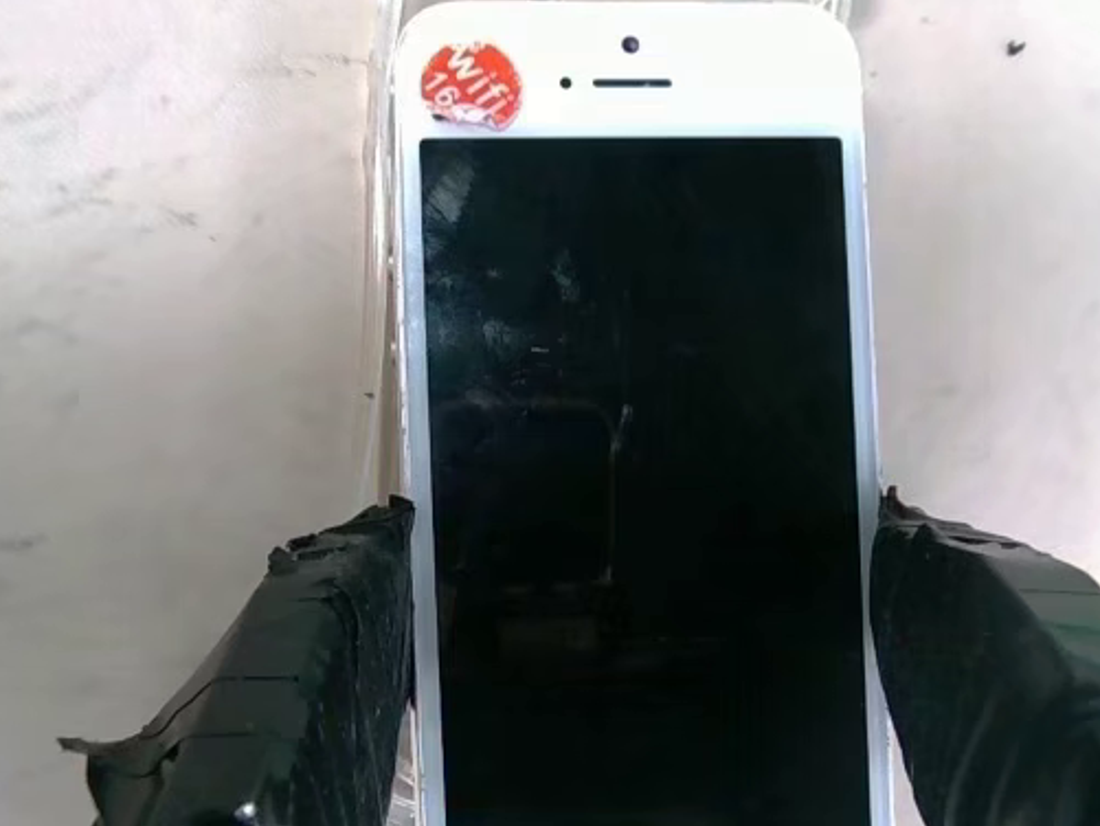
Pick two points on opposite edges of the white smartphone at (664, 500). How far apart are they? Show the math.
Real size ≈ 5.2 cm
Opposite edges: (419, 510), (878, 492)
Size in pixels = √((878 − 419)² + (510 − 492)²) = 459 px
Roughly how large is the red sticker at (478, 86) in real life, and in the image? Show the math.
Real size ≈ 1.1 cm
Opposite edges: (422, 86), (519, 86)
Size in pixels = 519 − 422 = 97 px
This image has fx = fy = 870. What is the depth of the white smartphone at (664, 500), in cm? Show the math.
Distance = focal length × real size / size in pixels = 870 × 5.2 / 459 = 9.9 cm
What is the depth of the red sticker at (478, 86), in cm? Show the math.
Distance = focal length × real size / size in pixels = 870 × 1.1 / 97 = 9.9 cm
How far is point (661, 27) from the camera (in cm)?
9.7
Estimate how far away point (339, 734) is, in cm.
6.7
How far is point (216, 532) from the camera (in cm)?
10.6
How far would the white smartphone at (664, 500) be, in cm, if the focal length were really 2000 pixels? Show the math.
Distance = focal length × real size / size in pixels = 2000 × 5.2 / 459 = 22.7 cm
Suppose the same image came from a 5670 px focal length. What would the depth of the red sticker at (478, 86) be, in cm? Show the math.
Distance = focal length × real size / size in pixels = 5670 × 1.1 / 97 = 64.3 cm
